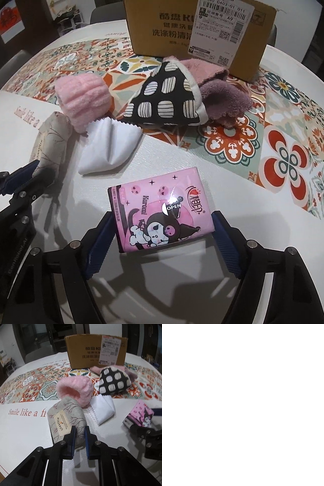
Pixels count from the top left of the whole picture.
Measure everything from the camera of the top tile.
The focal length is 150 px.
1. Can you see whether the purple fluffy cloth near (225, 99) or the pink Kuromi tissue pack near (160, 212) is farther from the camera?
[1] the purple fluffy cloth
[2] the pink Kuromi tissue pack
[1] the purple fluffy cloth
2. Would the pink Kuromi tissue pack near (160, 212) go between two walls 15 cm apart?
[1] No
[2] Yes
[2] Yes
